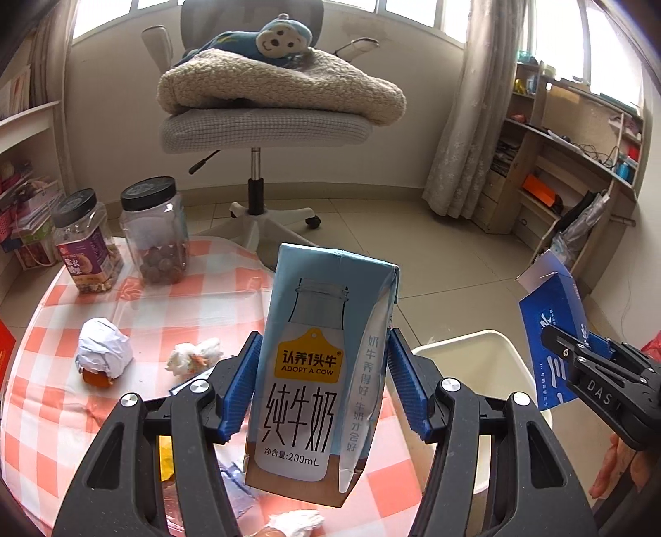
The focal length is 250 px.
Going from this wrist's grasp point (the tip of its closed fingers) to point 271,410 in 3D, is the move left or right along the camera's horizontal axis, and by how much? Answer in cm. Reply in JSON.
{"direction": "left", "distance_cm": 2.0}

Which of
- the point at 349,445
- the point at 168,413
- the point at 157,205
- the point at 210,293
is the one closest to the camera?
the point at 168,413

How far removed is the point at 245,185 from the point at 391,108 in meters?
0.881

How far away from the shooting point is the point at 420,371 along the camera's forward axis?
80 mm

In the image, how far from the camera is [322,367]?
9.2 cm

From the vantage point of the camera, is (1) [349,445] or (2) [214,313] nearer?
(1) [349,445]

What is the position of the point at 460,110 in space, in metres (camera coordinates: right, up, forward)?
(0.668, 0.805, 0.939)

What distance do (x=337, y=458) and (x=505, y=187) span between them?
155.7 centimetres

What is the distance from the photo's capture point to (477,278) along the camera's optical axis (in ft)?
3.119

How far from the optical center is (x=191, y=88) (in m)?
0.321

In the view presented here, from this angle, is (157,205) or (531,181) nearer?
(157,205)

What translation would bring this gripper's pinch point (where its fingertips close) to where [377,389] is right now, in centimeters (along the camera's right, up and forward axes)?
(2.1, -1.1, -3.8)

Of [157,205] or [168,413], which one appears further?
[157,205]

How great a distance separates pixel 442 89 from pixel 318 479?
5.347 feet

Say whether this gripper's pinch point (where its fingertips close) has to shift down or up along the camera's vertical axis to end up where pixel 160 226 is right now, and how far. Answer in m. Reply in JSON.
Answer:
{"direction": "up", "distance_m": 0.103}

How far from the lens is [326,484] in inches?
2.94

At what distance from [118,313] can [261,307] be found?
0.241 meters

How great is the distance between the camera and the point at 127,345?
0.240m

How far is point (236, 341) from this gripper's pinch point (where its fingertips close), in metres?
0.221

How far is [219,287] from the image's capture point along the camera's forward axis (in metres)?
0.377

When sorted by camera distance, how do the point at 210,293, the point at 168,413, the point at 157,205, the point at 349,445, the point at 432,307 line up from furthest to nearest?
the point at 432,307 → the point at 210,293 → the point at 157,205 → the point at 349,445 → the point at 168,413

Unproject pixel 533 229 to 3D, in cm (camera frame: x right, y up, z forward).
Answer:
(139.6, 29.6, 127.1)

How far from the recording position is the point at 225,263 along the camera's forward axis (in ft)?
1.389

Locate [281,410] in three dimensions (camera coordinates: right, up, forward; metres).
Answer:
(-0.017, -0.052, 0.087)

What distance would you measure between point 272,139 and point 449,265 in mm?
872

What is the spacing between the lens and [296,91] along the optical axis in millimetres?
387

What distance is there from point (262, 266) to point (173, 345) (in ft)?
0.695
